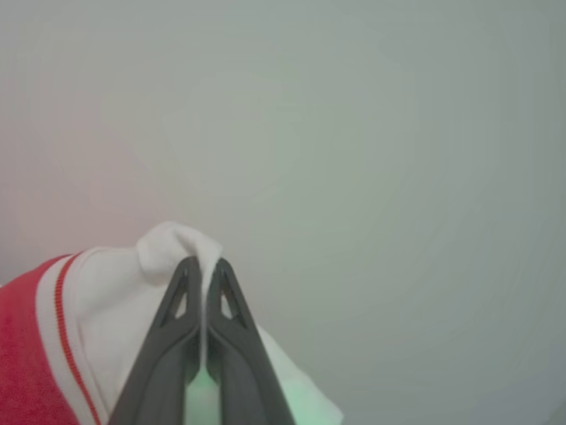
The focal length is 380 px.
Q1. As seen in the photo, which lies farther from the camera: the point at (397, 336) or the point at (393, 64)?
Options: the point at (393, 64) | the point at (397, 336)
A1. the point at (397, 336)

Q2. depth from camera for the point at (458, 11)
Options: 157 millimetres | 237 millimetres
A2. 157 millimetres

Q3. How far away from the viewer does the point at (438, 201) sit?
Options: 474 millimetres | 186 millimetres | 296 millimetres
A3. 186 millimetres

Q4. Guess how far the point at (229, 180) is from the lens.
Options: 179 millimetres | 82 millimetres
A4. 179 millimetres

